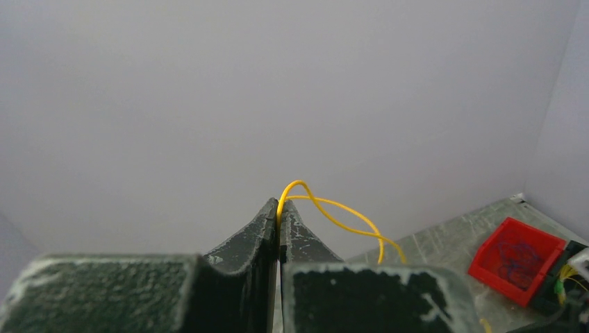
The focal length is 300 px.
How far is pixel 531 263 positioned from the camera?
2.281ft

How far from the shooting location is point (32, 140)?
1.575 feet

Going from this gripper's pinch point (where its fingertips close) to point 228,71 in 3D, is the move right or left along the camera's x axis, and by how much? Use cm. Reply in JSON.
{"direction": "left", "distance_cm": 10.4}

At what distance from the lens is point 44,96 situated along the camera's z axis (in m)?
0.45

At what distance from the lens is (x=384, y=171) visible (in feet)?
2.36

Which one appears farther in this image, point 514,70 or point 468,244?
point 468,244

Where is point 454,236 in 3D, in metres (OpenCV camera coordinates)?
(0.445, 0.188, 0.824)

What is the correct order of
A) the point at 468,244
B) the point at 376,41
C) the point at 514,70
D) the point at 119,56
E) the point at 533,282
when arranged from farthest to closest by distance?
the point at 468,244
the point at 514,70
the point at 533,282
the point at 376,41
the point at 119,56

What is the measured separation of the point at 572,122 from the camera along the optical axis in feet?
2.35

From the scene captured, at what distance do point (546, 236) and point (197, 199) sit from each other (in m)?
0.79

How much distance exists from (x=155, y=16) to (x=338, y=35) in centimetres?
29.8

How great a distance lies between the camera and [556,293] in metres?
0.62

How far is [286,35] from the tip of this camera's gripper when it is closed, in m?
0.43

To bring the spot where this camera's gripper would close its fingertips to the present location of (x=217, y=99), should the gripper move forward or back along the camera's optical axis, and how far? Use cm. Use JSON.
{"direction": "forward", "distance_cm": 37.9}

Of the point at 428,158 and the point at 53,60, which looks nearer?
the point at 53,60

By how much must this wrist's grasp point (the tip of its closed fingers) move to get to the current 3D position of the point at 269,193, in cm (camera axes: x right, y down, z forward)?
(-4.8, 3.9, 51.3)

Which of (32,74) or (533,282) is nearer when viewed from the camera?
(32,74)

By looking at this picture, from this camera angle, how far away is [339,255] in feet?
2.71

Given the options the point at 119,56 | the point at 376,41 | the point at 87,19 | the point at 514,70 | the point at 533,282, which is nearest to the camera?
the point at 87,19

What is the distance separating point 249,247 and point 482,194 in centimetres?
96.1

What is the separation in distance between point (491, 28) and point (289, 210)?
0.70 metres

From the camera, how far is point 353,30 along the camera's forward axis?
531 millimetres

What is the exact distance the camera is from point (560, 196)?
0.80 m

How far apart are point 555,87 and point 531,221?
35.8cm

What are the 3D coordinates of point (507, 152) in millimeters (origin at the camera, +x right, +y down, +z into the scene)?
(578, -44, 803)

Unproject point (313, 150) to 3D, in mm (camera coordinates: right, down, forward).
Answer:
(42, -39, 636)

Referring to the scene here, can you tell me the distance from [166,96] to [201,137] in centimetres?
9.2
